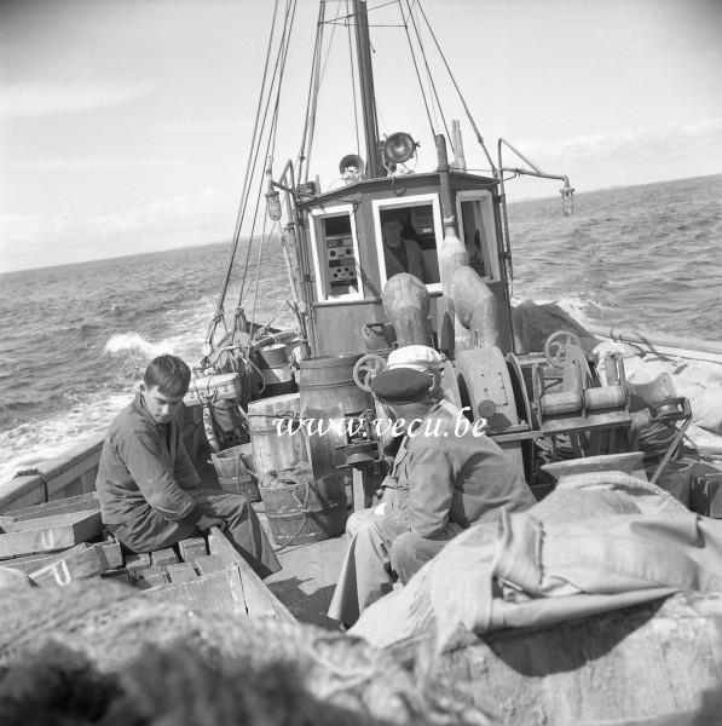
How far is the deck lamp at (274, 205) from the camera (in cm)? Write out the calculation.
Endpoints: (271, 189), (275, 221)
Real size ≈ 37.1 cm
Size in pixels = √((275 − 271)² + (221 − 189)²) = 32 px
Focal length ≈ 810 px
Distance from the camera = focal length × real size / size in pixels = 810 × 37.1 / 32 = 939.1 cm
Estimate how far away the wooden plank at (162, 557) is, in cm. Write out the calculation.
Endpoints: (150, 558), (177, 555)
Real size ≈ 14.9 cm
Size in pixels = √((177 − 150)² + (558 − 555)²) = 27 px
Distance from the camera = focal length × real size / size in pixels = 810 × 14.9 / 27 = 447.0 cm
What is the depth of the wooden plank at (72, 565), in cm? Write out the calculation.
Endpoints: (28, 578), (105, 556)
Real size ≈ 38.8 cm
Size in pixels = √((105 − 28)² + (578 − 556)²) = 80 px
Distance from the camera = focal length × real size / size in pixels = 810 × 38.8 / 80 = 392.8 cm
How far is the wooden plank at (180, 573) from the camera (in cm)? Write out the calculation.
Endpoints: (166, 573), (198, 573)
Real size ≈ 15.9 cm
Size in pixels = 198 − 166 = 32 px
Distance from the camera = focal length × real size / size in pixels = 810 × 15.9 / 32 = 402.5 cm
